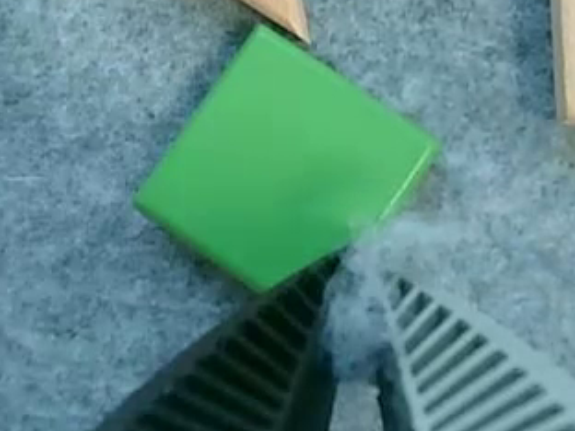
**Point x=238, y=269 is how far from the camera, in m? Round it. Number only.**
0.13

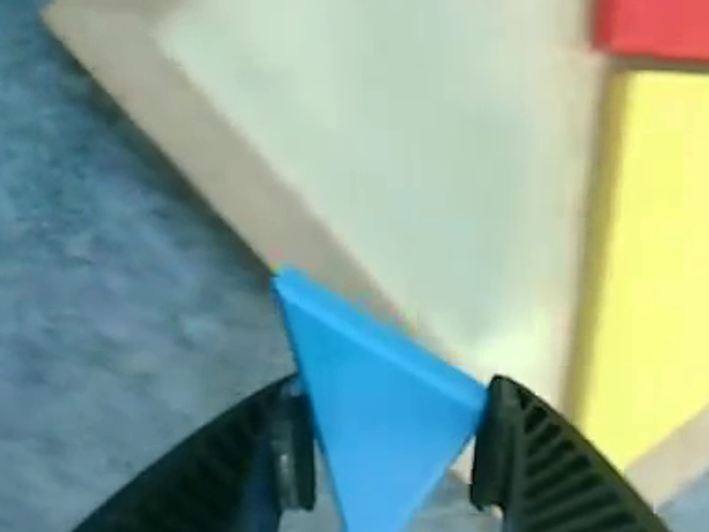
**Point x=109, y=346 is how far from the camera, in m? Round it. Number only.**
0.14

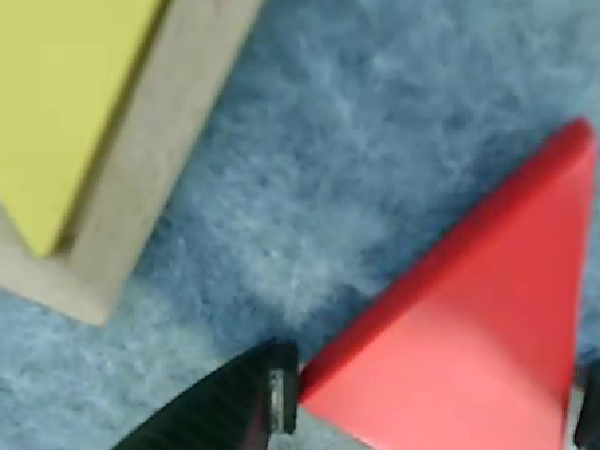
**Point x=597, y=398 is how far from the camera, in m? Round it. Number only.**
0.10

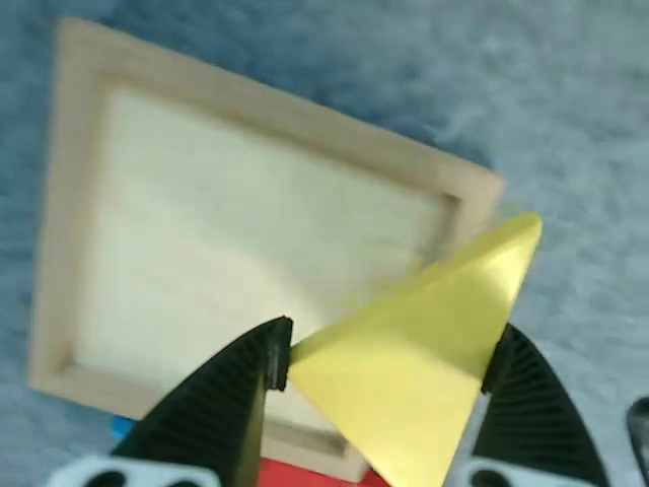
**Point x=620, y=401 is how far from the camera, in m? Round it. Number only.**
0.16

